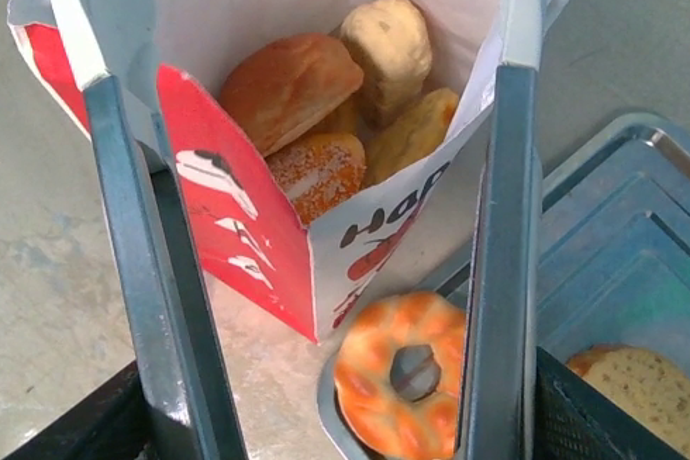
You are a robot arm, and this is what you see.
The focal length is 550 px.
<question>what correction lines the end effector up with the bread slice? horizontal and vertical
Measure in millimeters. Format: JSON Positive means right and down.</question>
<answer>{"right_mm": 193, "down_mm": 204}</answer>
<question>Let me know the depth of the bread slice. Measure in millimeters. Format: JSON</question>
<answer>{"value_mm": 346}</answer>
